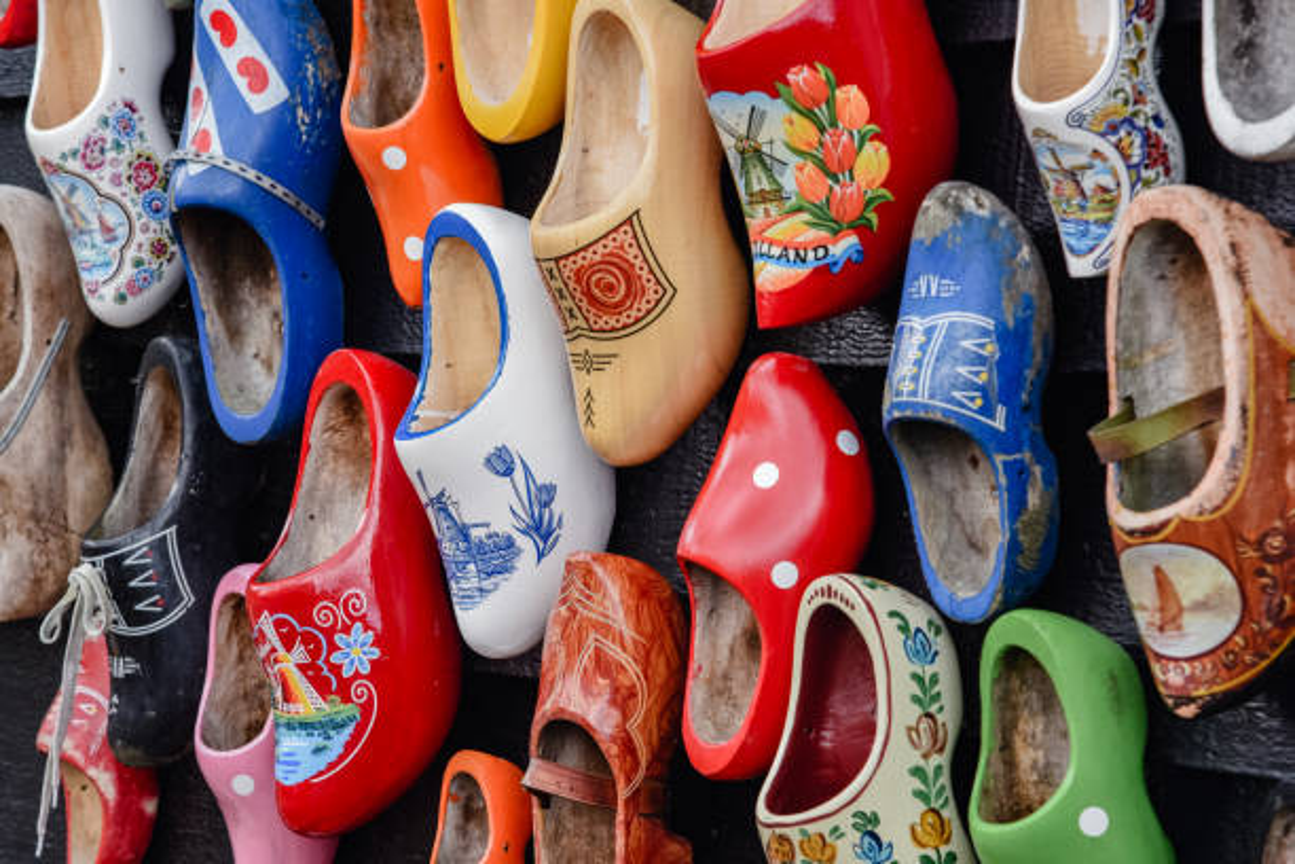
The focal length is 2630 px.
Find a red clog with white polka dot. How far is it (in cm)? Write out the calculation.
Position in the image: (764, 558)
Edge pixels: (714, 778), (811, 363)
Size in pixels = sqrt((811 - 714)^2 + (778 - 363)^2) = 426 px
Real size: about 24.0 cm
Depth = focal length * real size / size in pixels = 2630 * 24.0 / 426 = 148.2 cm
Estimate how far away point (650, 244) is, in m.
1.518
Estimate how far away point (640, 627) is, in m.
1.547
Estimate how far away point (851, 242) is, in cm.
144.1
